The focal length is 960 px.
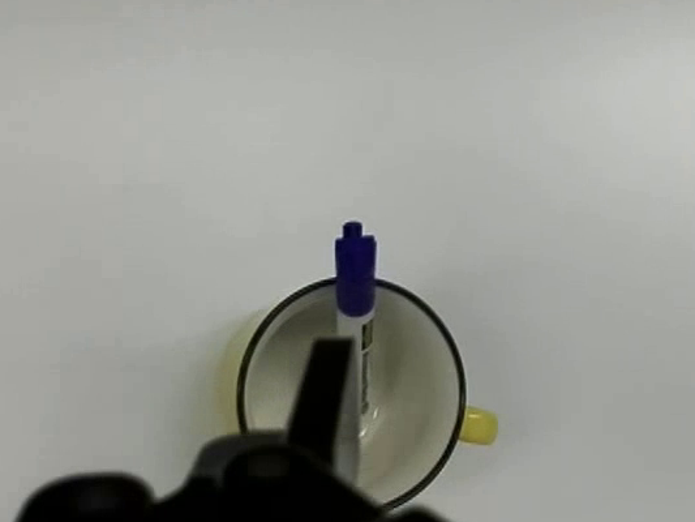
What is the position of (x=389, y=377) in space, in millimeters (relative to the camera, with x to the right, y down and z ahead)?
(19, 53, 431)

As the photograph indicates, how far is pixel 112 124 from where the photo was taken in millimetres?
456

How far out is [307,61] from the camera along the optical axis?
1.589 ft

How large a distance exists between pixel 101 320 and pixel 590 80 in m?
0.291

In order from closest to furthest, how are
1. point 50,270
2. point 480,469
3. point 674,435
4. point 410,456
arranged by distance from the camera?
point 410,456 → point 50,270 → point 480,469 → point 674,435

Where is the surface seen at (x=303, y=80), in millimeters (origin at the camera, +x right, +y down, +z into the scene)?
(-21, -90, 483)

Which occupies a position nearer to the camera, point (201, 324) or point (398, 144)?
point (201, 324)

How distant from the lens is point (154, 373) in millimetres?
451

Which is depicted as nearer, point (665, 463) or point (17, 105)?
point (17, 105)

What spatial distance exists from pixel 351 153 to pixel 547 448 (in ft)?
0.613

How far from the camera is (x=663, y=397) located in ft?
1.723

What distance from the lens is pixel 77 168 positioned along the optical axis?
0.450 meters

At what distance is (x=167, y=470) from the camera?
1.471 ft

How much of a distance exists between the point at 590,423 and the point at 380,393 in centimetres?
13.9

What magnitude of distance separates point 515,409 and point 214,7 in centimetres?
25.4

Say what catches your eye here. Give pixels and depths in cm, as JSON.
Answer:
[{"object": "marker", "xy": [355, 277], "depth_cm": 36.7}, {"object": "mug", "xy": [423, 375], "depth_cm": 41.6}]

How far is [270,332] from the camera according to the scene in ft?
1.308

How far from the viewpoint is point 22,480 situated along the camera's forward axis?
432 millimetres
